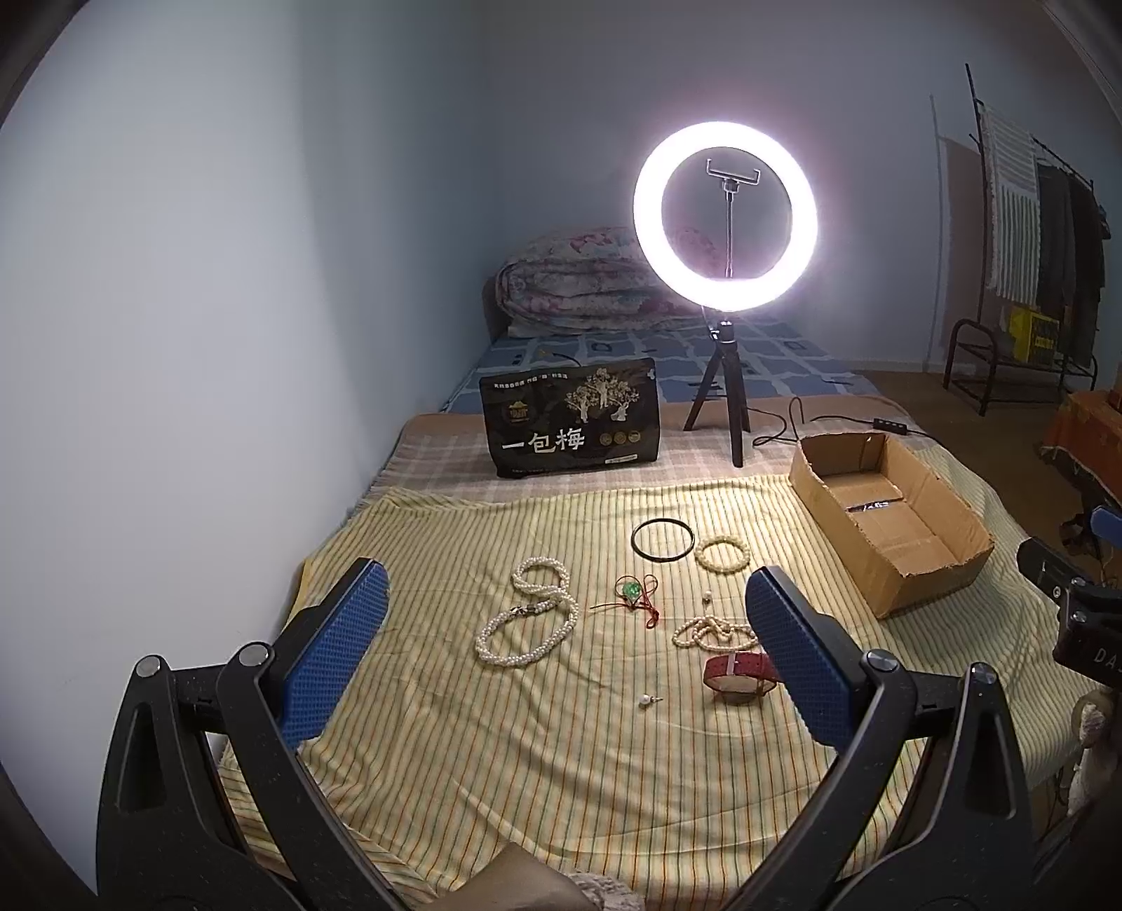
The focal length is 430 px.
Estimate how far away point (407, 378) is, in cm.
77.0
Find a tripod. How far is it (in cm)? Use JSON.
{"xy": [726, 355], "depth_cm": 57.6}
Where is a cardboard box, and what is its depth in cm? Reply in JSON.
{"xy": [905, 536], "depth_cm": 38.8}
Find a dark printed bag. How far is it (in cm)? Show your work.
Location: (551, 419)
Edges: (486, 427), (657, 408)
Size in pixels = sqrt((657 - 486)^2 + (427 - 408)^2) = 172 px
Physical size: about 23.6 cm
Depth = focal length * physical size / size in pixels = 430 * 23.6 / 172 = 59.0 cm
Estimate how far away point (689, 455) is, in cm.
62.1
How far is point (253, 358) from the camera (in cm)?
37.5
